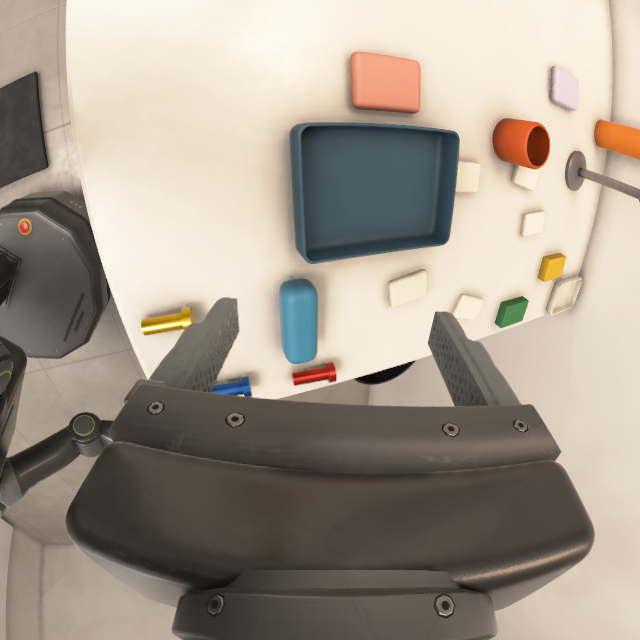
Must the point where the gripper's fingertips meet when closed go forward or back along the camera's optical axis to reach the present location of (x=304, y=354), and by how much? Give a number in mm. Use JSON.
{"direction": "forward", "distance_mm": 158}

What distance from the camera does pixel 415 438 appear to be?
0.067 meters

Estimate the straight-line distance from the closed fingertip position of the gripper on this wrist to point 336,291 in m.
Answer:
0.177

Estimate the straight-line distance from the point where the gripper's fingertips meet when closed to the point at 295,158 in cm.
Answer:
14.7

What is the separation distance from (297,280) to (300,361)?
84mm

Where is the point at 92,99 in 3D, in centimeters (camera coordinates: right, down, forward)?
(-17.6, -17.0, 16.3)

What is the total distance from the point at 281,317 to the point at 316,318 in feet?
0.111

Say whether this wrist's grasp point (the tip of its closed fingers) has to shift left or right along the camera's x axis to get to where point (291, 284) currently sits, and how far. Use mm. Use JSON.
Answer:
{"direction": "left", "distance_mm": 34}

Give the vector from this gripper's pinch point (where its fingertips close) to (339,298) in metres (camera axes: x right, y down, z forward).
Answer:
(0.013, -0.024, 0.180)

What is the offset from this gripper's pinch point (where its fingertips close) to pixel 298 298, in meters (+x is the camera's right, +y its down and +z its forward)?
(-0.027, -0.020, 0.123)

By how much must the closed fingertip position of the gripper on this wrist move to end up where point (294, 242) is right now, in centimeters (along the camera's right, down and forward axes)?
(-3.2, -7.2, 12.9)

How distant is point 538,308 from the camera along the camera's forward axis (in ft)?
1.668

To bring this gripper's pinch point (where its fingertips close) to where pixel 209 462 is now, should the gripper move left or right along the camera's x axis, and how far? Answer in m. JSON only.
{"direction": "left", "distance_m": 0.030}

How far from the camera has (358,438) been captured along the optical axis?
6.7 cm

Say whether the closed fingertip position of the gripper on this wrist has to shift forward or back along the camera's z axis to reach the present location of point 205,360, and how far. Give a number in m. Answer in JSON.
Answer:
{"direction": "back", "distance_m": 0.047}

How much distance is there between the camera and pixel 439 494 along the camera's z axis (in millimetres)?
53

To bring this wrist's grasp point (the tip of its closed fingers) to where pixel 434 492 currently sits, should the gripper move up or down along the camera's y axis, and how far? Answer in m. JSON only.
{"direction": "down", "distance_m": 0.032}

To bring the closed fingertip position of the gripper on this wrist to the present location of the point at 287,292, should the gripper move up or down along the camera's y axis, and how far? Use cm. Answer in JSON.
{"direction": "up", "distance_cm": 2.5}

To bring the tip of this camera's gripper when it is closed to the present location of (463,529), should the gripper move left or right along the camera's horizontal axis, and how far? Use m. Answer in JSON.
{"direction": "right", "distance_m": 0.018}
